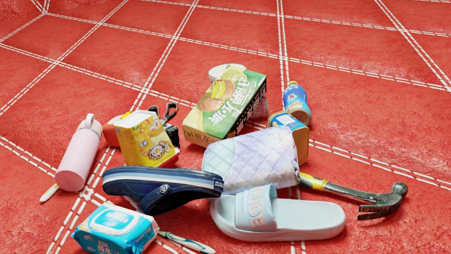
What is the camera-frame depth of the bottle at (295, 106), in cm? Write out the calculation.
Edges: (294, 80), (305, 125)
Physical span across the view ~ 12.1 cm
Apparent span = sqrt((305 - 294)**2 + (125 - 80)**2) = 46 px
Focal length ~ 450 px
Distance from the camera = focal length * physical span / apparent span = 450 * 12.1 / 46 = 118.4 cm
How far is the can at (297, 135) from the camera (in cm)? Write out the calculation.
Edges: (270, 115), (306, 160)
Physical span across the view ~ 12.7 cm
Apparent span = sqrt((306 - 270)**2 + (160 - 115)**2) = 58 px
Distance from the camera = focal length * physical span / apparent span = 450 * 12.7 / 58 = 98.5 cm
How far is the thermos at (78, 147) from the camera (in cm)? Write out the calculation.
Edges: (93, 114), (62, 189)
Physical span across the view ~ 18.8 cm
Apparent span = sqrt((93 - 62)**2 + (189 - 114)**2) = 81 px
Distance from the camera = focal length * physical span / apparent span = 450 * 18.8 / 81 = 104.4 cm
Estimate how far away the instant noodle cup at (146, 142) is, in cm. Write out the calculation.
Edges: (121, 150), (179, 150)
Physical span across the view ~ 13.1 cm
Apparent span = 179 - 121 = 58 px
Distance from the camera = focal length * physical span / apparent span = 450 * 13.1 / 58 = 101.6 cm
